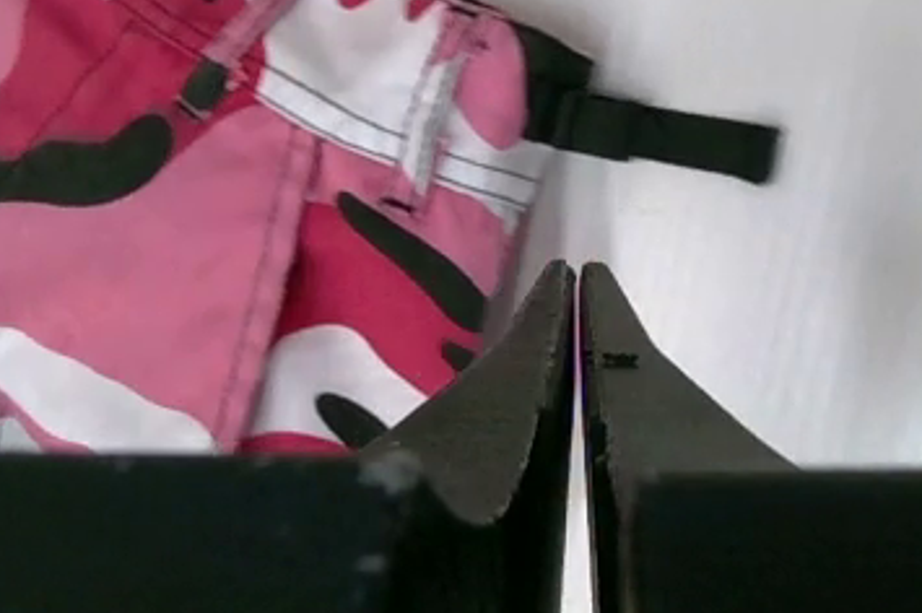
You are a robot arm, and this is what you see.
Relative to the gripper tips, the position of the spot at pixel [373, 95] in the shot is higher.
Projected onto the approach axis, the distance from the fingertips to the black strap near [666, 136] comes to 9.8 cm.
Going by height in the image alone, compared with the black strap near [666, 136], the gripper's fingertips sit lower.
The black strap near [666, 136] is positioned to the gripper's right.
